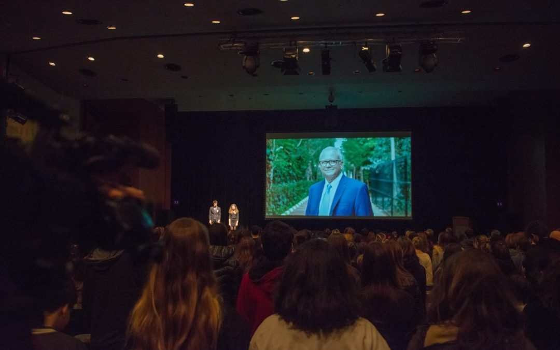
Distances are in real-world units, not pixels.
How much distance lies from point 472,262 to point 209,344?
949mm

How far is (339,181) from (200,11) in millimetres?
7634

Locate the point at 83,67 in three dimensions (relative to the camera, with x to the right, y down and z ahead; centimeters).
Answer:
(-418, -228, 992)

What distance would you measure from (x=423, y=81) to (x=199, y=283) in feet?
32.4

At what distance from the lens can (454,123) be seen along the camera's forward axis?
14.2 metres

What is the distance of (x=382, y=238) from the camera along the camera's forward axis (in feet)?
18.2

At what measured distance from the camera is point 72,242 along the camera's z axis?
74cm

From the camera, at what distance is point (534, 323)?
2053 millimetres

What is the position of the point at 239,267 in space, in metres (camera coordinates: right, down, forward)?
(-0.27, 0.61, 3.06)

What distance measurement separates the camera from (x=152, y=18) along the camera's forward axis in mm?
7469

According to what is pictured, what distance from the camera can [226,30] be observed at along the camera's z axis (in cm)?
812

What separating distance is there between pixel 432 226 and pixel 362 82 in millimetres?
5686

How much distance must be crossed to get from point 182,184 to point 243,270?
12.1 meters

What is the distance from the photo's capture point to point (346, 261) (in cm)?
335

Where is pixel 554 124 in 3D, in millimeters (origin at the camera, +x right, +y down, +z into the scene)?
(7020, -1286, 11930)

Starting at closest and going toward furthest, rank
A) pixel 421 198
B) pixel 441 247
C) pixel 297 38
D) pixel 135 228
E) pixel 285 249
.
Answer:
1. pixel 135 228
2. pixel 285 249
3. pixel 441 247
4. pixel 297 38
5. pixel 421 198

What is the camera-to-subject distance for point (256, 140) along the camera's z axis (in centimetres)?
1499

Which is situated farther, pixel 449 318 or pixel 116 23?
pixel 116 23

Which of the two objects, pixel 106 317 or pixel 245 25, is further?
pixel 245 25

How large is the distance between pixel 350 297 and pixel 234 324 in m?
0.43

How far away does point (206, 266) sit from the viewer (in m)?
1.68

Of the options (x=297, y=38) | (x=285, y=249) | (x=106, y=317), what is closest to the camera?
(x=106, y=317)
